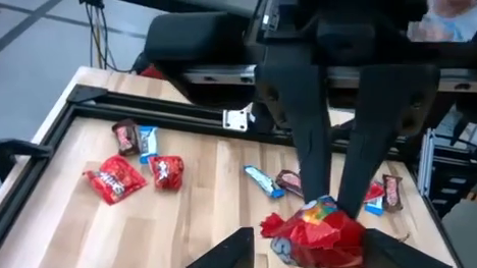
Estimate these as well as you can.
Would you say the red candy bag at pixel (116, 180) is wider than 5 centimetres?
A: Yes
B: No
A
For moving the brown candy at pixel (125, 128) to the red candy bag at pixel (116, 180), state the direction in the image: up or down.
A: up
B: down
B
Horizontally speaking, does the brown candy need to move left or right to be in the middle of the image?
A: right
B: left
A
